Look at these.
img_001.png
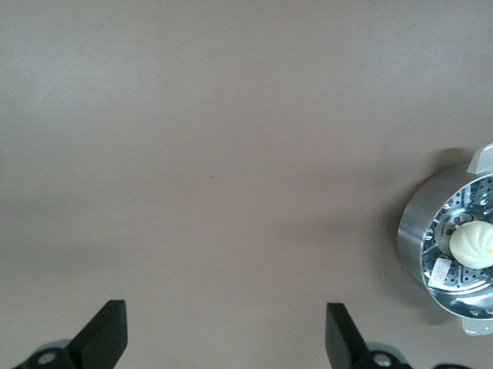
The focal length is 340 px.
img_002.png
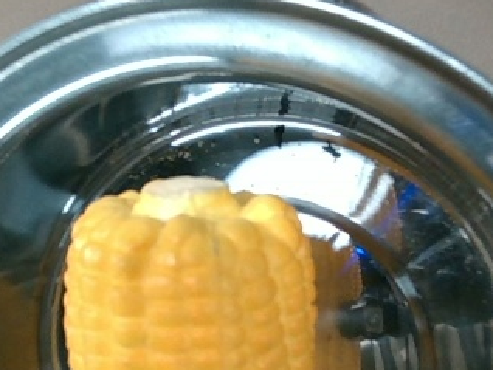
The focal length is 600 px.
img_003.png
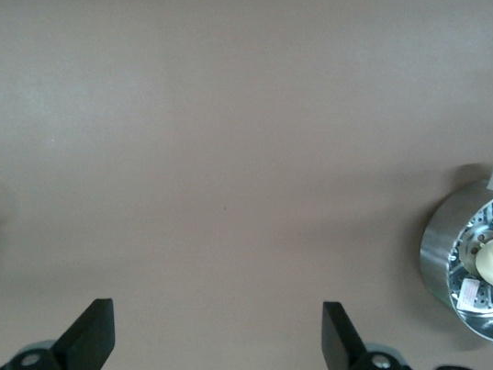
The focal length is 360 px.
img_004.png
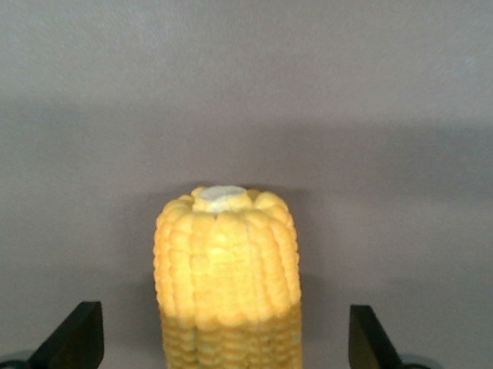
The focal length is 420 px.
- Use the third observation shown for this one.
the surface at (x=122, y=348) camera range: 58 centimetres
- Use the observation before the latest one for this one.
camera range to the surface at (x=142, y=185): 54 centimetres
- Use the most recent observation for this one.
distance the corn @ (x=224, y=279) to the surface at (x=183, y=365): 4 centimetres
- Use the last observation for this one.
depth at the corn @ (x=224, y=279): 13 centimetres
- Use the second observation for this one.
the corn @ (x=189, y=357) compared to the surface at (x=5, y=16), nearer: The corn @ (x=189, y=357)
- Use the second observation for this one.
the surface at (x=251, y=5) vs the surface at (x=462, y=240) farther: The surface at (x=462, y=240)
